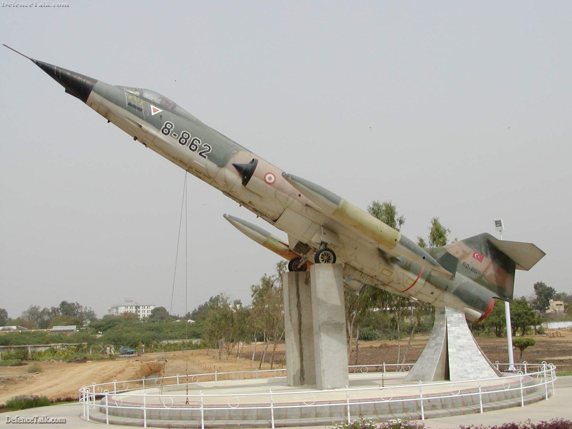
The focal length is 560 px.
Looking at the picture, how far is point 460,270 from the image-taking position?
1748 cm

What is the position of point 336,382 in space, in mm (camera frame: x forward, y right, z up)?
(15047, 1358, -4538)

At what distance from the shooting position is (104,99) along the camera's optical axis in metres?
14.9

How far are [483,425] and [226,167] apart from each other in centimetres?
887

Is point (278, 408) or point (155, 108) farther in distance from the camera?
point (155, 108)

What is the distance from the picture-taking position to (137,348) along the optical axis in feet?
226

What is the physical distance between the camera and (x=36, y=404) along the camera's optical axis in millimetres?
19188

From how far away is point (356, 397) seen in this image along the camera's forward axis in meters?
13.7

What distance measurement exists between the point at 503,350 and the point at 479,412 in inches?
1415

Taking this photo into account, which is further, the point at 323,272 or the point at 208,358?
the point at 208,358

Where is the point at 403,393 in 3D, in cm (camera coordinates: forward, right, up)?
(1388, 294, -446)

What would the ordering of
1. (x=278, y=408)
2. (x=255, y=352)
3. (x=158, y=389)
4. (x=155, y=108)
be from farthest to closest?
(x=255, y=352) → (x=158, y=389) → (x=155, y=108) → (x=278, y=408)

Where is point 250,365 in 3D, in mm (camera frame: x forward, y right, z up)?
(44531, -2818, -12114)

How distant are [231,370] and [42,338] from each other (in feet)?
106

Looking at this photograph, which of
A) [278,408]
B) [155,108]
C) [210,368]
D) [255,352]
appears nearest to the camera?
[278,408]

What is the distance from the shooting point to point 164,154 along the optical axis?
15.4 metres

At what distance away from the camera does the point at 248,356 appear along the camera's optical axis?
6400 centimetres

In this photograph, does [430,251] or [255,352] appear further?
[255,352]

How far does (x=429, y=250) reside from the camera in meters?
18.0

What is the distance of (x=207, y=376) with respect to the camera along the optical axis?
31562 millimetres

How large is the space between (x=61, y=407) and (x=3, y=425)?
507 centimetres

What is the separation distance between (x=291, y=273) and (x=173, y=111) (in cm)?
615

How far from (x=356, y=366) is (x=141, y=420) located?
12.3m
